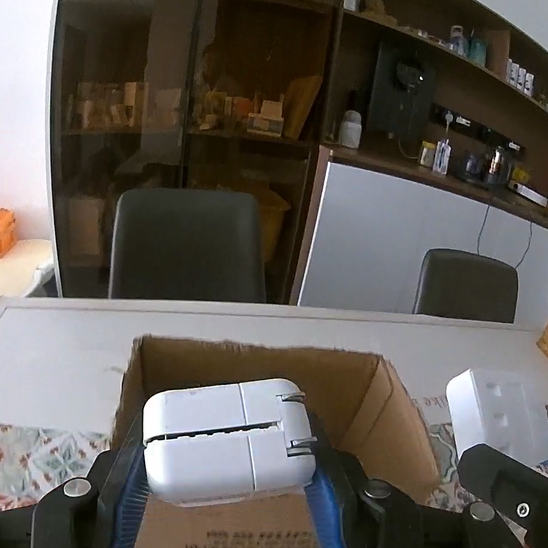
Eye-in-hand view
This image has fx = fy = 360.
| open cardboard box visible | True |
| pixel of the tabletop | [52, 363] |
| white charger in frame | True |
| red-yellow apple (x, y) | Not found |
